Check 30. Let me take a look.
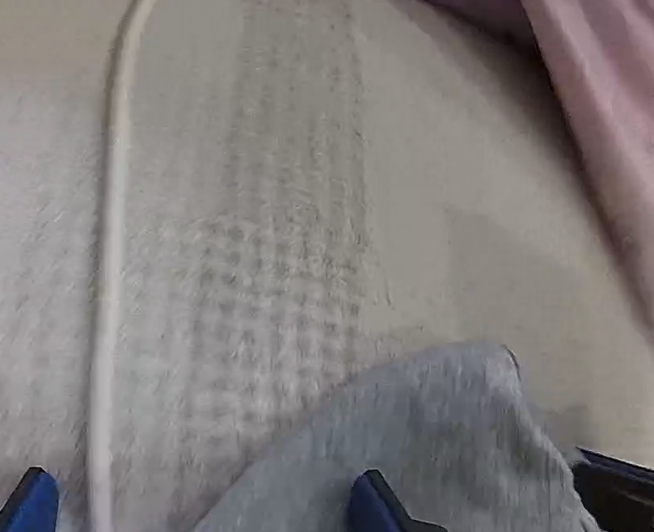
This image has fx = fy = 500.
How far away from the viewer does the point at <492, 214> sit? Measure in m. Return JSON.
{"result_m": 0.204}

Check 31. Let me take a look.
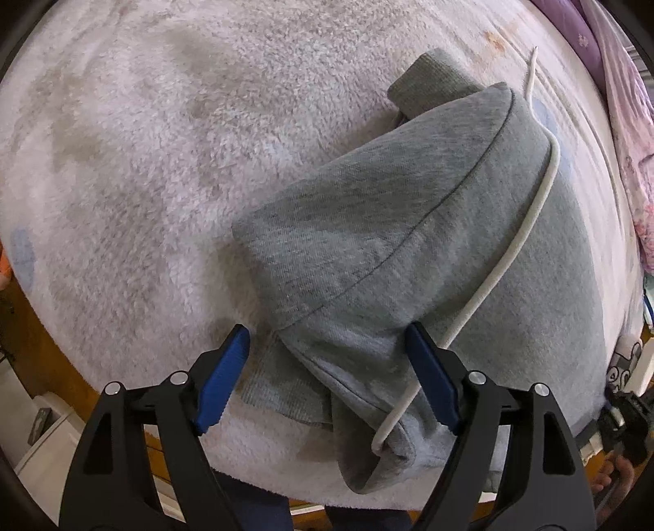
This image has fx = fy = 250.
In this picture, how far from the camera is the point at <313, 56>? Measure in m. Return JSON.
{"result_m": 0.193}

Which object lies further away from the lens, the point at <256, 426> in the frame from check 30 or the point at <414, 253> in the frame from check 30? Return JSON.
{"result": "point at <414, 253> in the frame from check 30"}

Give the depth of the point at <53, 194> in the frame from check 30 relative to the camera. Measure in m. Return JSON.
{"result_m": 0.120}

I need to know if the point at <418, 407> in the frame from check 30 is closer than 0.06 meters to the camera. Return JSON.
{"result": false}

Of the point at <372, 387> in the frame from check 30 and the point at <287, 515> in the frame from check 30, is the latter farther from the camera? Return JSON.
{"result": false}

